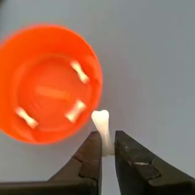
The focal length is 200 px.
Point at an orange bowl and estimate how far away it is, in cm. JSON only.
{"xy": [0, 119], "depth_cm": 19.4}
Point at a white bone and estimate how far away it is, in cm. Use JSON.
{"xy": [101, 125], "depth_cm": 10.4}
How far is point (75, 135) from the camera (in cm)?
22.4
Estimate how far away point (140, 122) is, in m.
0.22
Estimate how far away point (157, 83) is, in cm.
22.4
